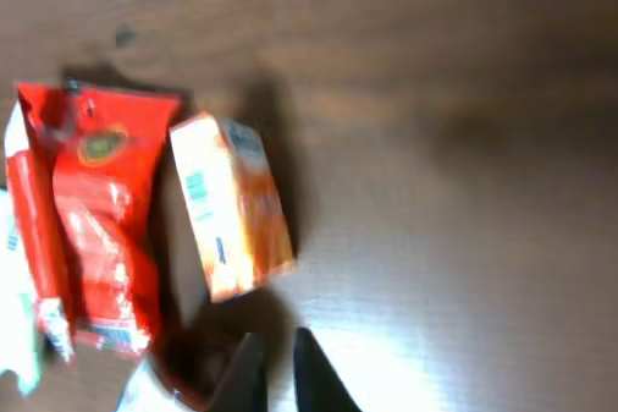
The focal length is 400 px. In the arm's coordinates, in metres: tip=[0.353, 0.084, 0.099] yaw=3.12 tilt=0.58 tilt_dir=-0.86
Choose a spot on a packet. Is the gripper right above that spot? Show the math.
Packet: pixel (232, 202)
Going straight down, the gripper lands at: (358, 287)
Offset right in the image ≈ -0.042 m
Offset up in the image ≈ 0.040 m
Image right, in the arm's axes = (cos(yaw), sin(yaw)) = (cos(3.12), sin(3.12)) = (-1.000, 0.022)
Image up, in the arm's axes = (-sin(yaw), cos(yaw)) = (-0.022, -1.000)
Move = offset right × image right + offset up × image up = -0.042 × (-1.000, 0.022) + 0.040 × (-0.022, -1.000) = (0.041, -0.041) m
Target = tip + move = (0.353, 0.084) + (0.041, -0.041) = (0.394, 0.043) m
Length of the move = √(0.041² + (-0.041)²) = 0.058 m
Lined up (within 0.02 m)? 0.058 ≥ 0.02, so no
